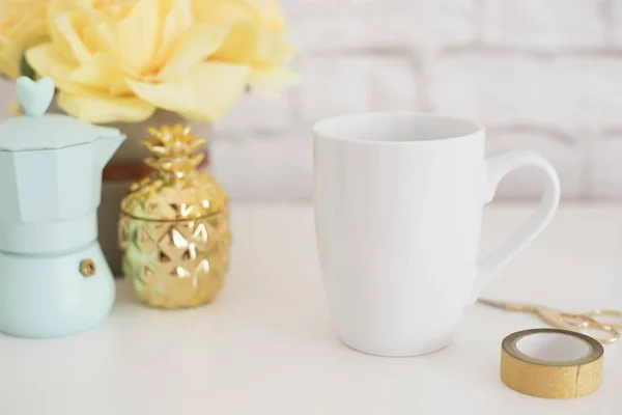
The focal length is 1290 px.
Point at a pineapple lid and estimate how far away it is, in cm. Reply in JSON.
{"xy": [174, 181], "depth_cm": 68.2}
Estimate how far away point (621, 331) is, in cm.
65.8
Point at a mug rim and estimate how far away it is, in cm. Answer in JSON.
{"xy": [429, 115], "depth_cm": 66.0}
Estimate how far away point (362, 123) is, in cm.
66.1
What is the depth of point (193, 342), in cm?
65.3
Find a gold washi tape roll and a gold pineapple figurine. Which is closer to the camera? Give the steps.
Gold washi tape roll: pixel (552, 363), depth ~ 58.1 cm
Gold pineapple figurine: pixel (175, 225), depth ~ 67.4 cm
Compare the depths: 58.1 < 67.4
Closer: gold washi tape roll
